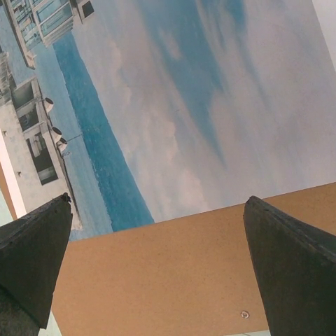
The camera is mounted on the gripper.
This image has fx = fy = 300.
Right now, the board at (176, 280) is 97 millimeters from the gripper tips.
